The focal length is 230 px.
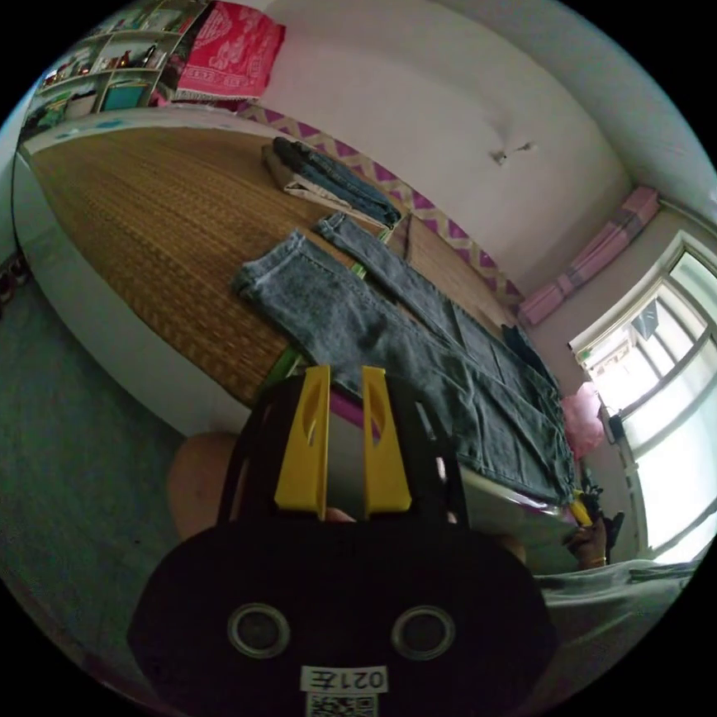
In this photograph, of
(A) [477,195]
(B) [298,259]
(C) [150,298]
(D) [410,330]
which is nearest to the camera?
(C) [150,298]

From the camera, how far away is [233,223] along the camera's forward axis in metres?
0.300

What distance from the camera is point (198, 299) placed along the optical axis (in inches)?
8.09

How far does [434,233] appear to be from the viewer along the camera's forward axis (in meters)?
2.000

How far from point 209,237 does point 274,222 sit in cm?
15.4

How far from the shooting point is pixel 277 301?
0.775 ft

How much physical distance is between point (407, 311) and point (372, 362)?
0.721ft

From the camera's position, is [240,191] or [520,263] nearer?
[240,191]

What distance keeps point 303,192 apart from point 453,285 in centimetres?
76.9

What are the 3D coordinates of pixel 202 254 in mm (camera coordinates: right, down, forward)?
(-189, -129, 232)

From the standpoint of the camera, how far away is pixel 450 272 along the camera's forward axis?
1.175 m

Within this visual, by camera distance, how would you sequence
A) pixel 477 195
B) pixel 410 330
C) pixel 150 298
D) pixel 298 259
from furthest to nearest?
1. pixel 477 195
2. pixel 410 330
3. pixel 298 259
4. pixel 150 298

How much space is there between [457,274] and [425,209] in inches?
51.65

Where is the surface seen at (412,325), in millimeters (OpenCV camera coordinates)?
(110, -66, 464)

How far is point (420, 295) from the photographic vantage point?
2.061 ft

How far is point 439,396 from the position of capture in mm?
391

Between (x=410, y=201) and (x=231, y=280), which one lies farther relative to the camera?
(x=410, y=201)

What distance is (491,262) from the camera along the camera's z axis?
224.6cm

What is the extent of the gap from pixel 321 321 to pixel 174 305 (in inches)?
6.67

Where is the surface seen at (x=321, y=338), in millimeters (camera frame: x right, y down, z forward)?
(-42, -23, 265)

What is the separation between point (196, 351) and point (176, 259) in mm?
113

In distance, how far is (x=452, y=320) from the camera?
669mm

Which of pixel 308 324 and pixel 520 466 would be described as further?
pixel 520 466
